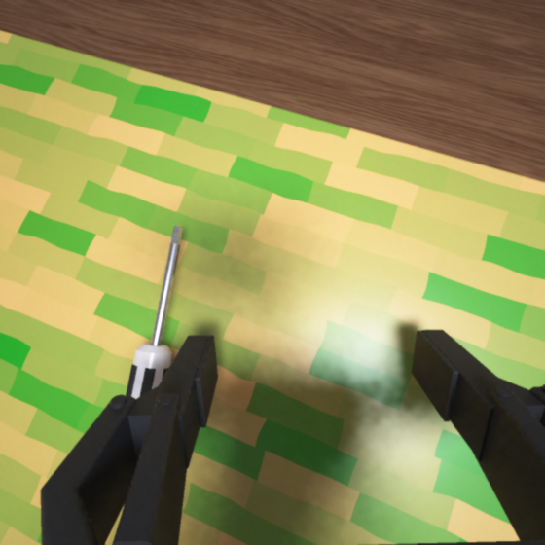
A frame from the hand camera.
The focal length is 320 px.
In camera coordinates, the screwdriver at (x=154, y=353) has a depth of 15.6 centimeters.
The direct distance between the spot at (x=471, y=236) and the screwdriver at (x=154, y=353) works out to 17.2 centimeters.
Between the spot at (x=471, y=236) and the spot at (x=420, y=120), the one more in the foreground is the spot at (x=471, y=236).
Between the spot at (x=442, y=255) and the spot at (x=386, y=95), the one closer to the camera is the spot at (x=442, y=255).
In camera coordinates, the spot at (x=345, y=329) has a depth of 16.6 centimeters.
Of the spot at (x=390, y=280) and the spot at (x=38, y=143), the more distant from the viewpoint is the spot at (x=38, y=143).
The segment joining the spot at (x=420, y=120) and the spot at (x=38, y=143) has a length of 110.1 centimeters.
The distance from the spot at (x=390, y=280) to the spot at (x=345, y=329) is 3.5 centimeters.
